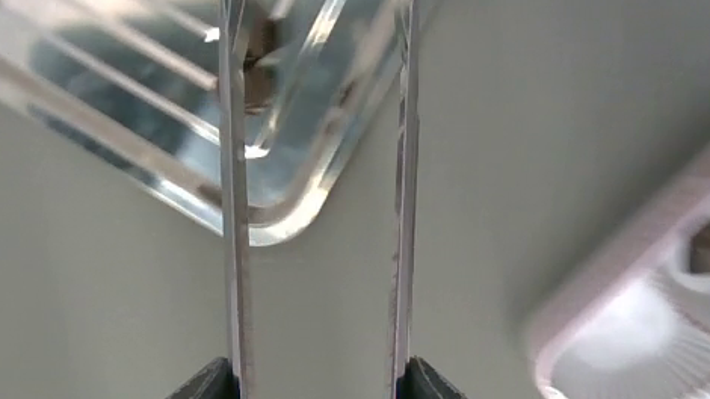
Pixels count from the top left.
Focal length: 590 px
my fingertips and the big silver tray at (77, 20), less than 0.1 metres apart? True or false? false
